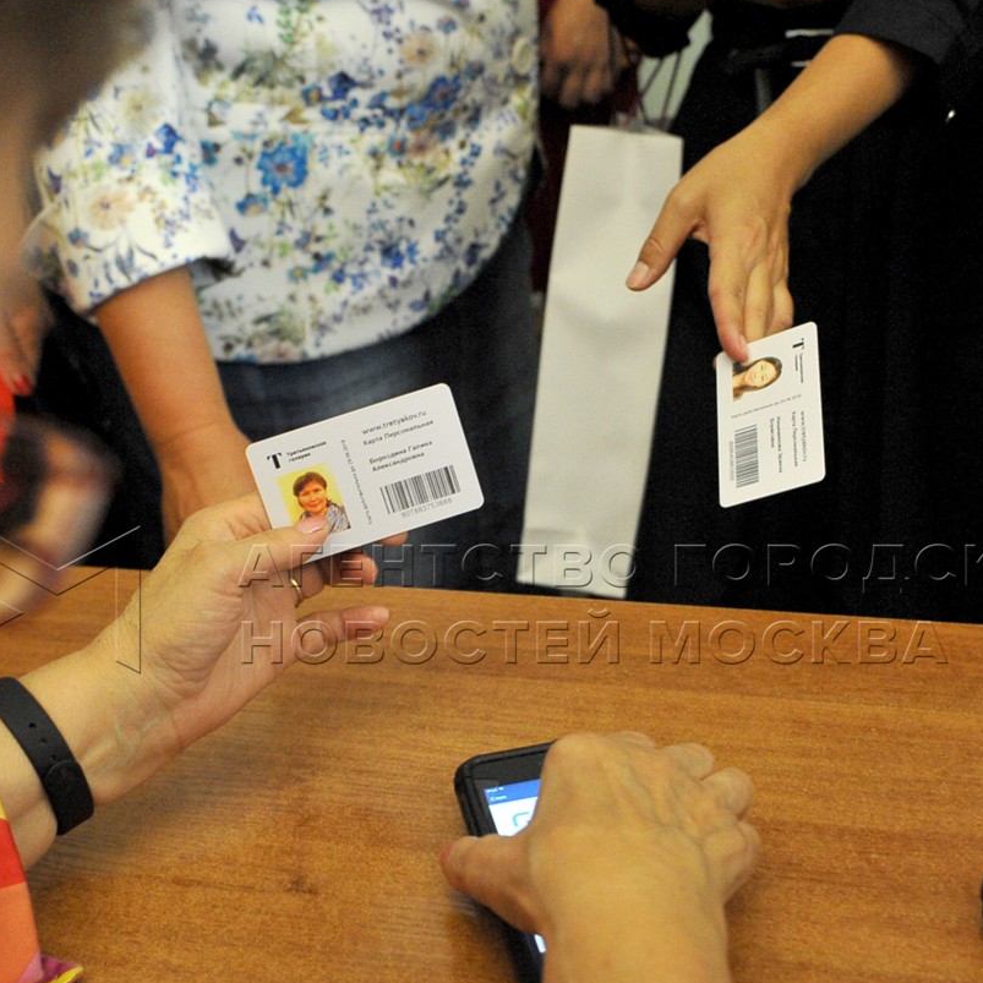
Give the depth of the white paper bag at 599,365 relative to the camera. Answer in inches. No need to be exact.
The white paper bag at 599,365 has a depth from the camera of 34 inches.
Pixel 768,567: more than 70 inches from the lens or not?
no
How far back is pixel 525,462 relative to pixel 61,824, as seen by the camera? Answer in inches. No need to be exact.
The depth of pixel 525,462 minus the depth of pixel 61,824 comes out to 18 inches.
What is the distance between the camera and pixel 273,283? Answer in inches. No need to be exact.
From the viewpoint of this photo, pixel 273,283 is 27 inches away.
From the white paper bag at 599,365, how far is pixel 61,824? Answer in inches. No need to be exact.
The white paper bag at 599,365 and pixel 61,824 are 20 inches apart.
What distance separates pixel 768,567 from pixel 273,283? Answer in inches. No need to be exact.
A straight line from pixel 768,567 to pixel 273,283 would be 11 inches long.
